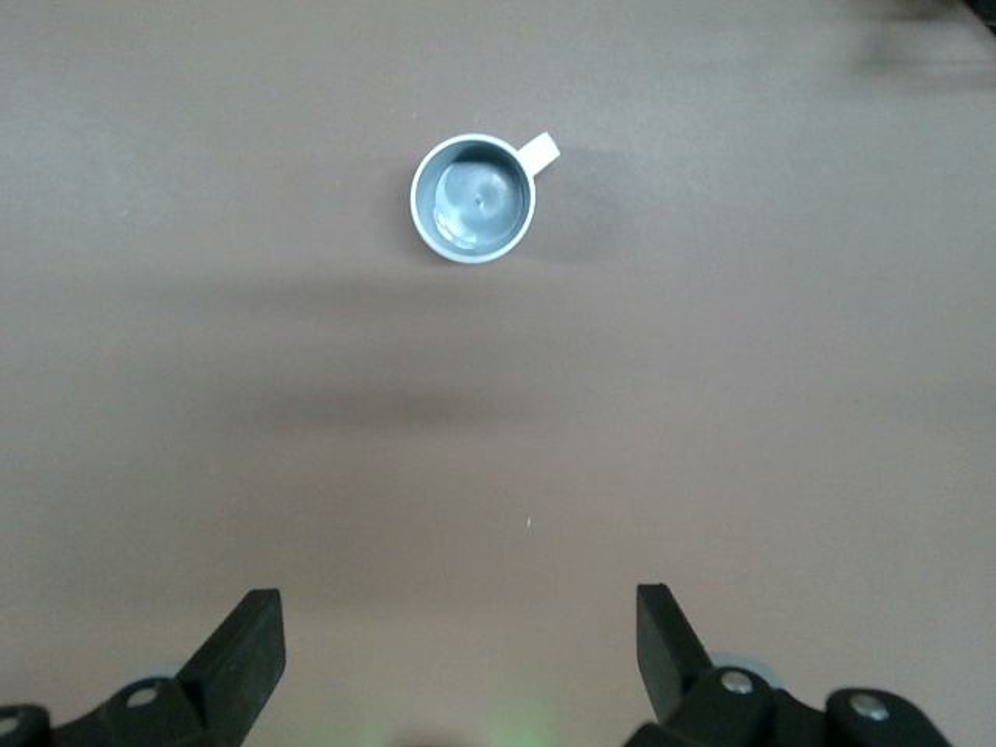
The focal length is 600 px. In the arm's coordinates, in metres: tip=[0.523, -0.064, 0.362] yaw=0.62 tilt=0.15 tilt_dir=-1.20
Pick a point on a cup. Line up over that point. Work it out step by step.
Cup: at (472, 185)
Going straight down, the gripper lands at: (500, 333)
Offset right in the image ≈ -0.021 m
Offset up in the image ≈ 0.123 m
Image right, in the arm's axes = (cos(yaw), sin(yaw)) = (cos(0.62), sin(0.62)) = (0.814, 0.581)
Image up, in the arm's axes = (-sin(yaw), cos(yaw)) = (-0.581, 0.814)
Move = offset right × image right + offset up × image up = -0.021 × (0.814, 0.581) + 0.123 × (-0.581, 0.814) = (-0.089, 0.088) m
Target = tip + move = (0.523, -0.064) + (-0.089, 0.088) = (0.434, 0.024) m
Length of the move = √((-0.089)² + 0.088²) = 0.125 m
Lined up to begin with (within 0.02 m)? 0.125 ≥ 0.02, so no
